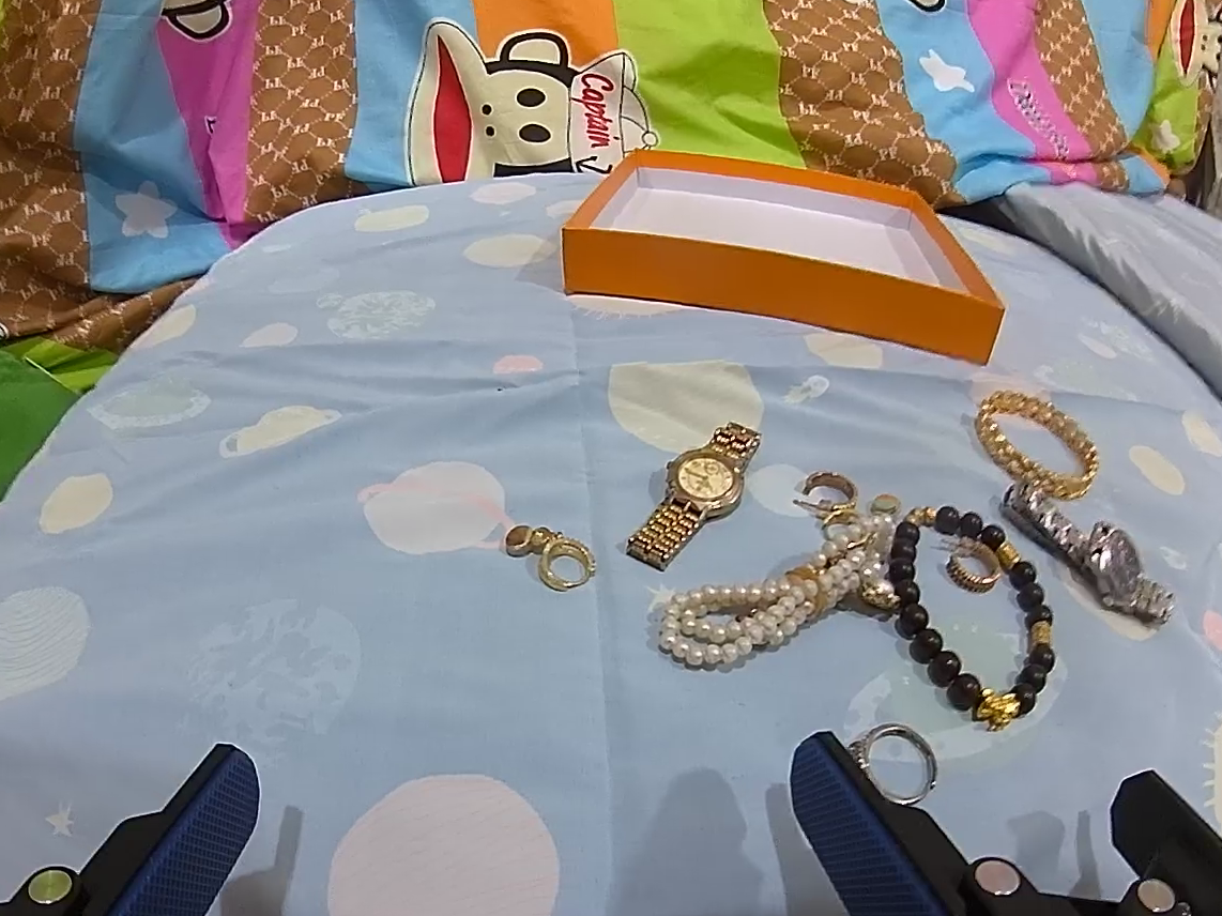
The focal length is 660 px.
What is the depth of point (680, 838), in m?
0.123
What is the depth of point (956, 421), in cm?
20.4
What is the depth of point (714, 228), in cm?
34.9
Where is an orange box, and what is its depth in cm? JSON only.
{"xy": [789, 268], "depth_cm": 25.3}
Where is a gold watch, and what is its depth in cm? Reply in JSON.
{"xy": [706, 481], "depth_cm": 18.9}
